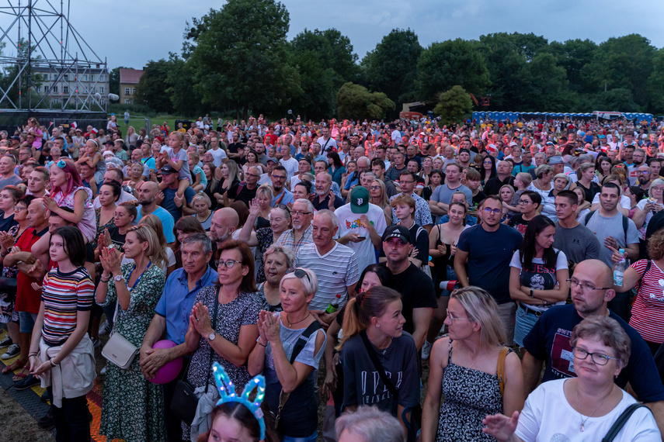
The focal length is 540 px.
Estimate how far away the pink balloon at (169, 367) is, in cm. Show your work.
Opposite edges: (165, 339), (165, 383)
Actual size ≈ 30.5 cm
Apparent size = 383 - 339 = 44 px
Distance = focal length × actual size / apparent size = 540 × 30.5 / 44 = 374.3 cm
